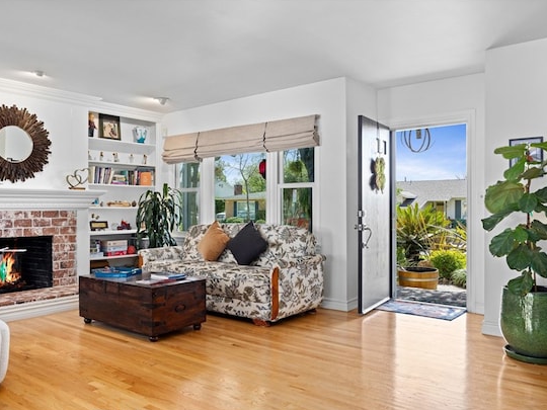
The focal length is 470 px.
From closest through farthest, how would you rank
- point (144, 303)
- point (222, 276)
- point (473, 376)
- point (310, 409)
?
1. point (310, 409)
2. point (473, 376)
3. point (144, 303)
4. point (222, 276)

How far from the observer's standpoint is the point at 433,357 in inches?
137

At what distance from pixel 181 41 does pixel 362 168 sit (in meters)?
2.17

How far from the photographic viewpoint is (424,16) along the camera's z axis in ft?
11.4

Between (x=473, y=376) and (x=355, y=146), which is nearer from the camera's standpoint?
(x=473, y=376)

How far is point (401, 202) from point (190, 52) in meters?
4.85

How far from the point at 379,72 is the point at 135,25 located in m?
2.55

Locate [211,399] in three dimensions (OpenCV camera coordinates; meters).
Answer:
(-0.36, 1.12, 2.67)

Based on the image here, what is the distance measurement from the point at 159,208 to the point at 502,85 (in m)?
4.24

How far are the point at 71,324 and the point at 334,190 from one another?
9.90 feet

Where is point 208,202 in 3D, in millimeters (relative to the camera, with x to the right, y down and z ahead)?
(-913, -28, 6469)

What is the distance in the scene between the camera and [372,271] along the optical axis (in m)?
5.13

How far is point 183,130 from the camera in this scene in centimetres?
663

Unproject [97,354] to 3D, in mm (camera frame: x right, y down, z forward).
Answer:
(-1336, 1140, 3483)

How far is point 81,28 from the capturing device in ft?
11.8

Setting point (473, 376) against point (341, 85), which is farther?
point (341, 85)

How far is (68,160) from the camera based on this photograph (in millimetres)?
5705

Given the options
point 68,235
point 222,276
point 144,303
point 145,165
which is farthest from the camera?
point 145,165

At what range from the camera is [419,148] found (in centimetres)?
758

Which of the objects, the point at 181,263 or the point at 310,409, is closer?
the point at 310,409

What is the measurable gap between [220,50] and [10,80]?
2587 millimetres

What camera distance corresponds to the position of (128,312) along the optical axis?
4004 millimetres

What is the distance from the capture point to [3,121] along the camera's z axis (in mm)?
5087
